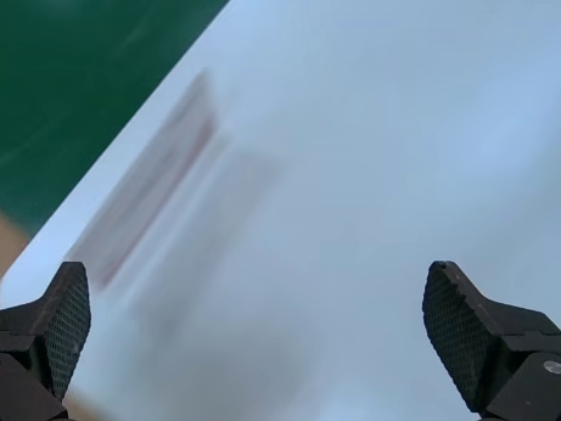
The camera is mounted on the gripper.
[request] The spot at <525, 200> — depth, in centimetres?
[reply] 47.9
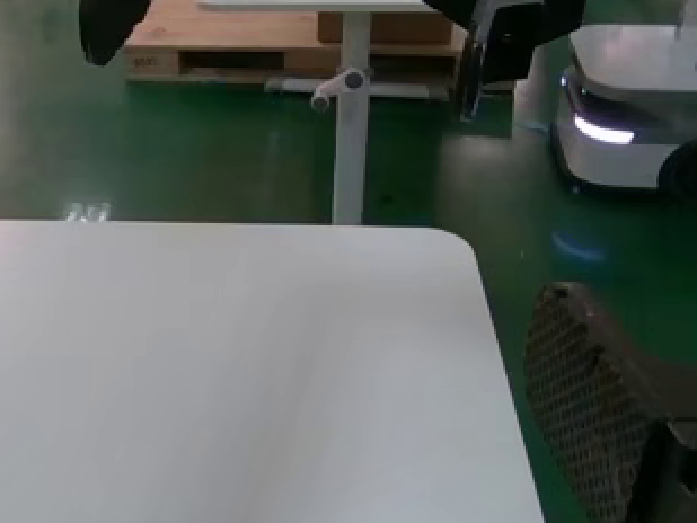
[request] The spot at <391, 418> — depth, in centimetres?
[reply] 72.9
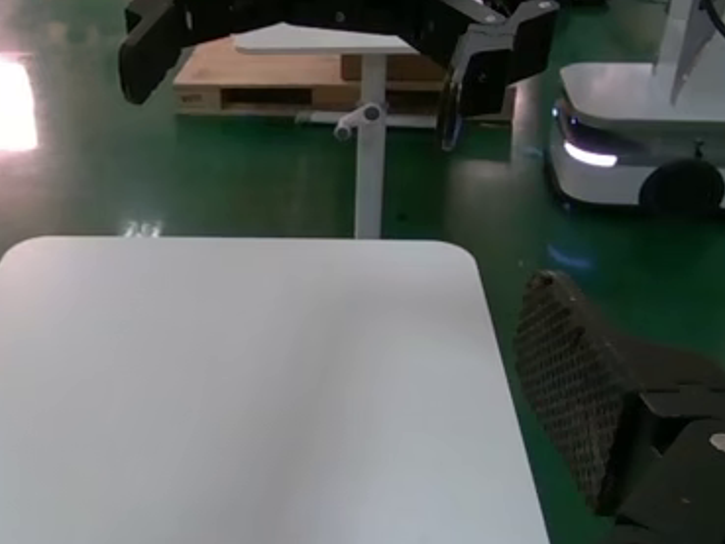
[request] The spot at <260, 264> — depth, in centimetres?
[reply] 87.6
